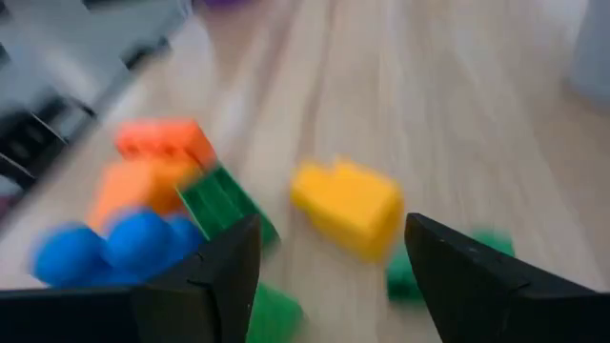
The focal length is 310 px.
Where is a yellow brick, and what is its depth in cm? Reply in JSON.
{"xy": [348, 206], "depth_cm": 14.5}
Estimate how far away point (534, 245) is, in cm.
14.3
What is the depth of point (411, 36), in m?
0.282
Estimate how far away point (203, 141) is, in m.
0.220
